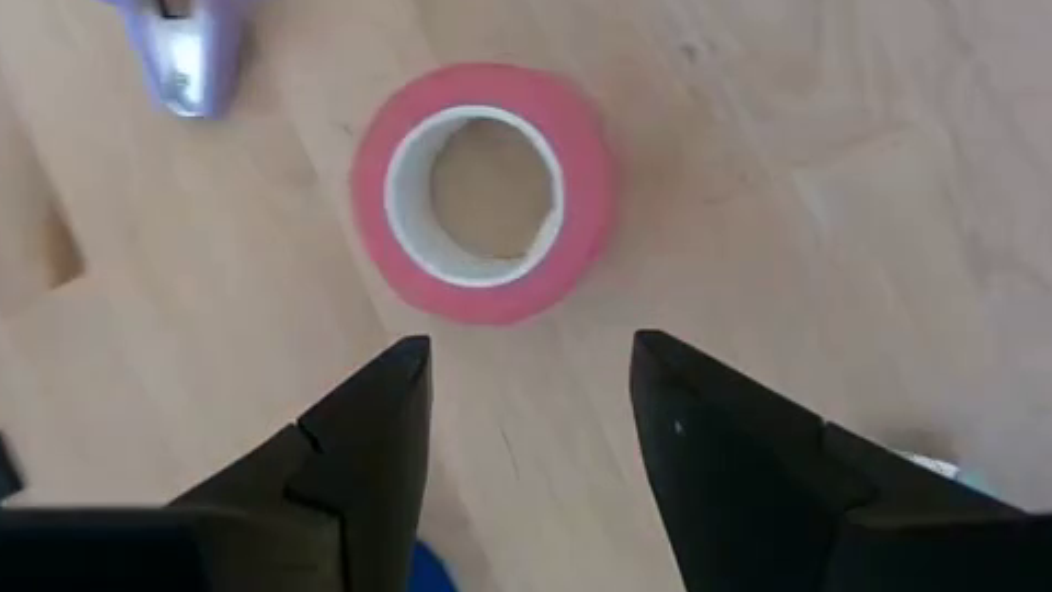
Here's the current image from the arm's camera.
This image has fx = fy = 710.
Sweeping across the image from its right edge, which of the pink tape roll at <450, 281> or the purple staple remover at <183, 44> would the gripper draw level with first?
The pink tape roll
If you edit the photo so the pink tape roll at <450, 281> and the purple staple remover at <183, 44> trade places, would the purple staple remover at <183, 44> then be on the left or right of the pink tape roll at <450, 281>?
Right
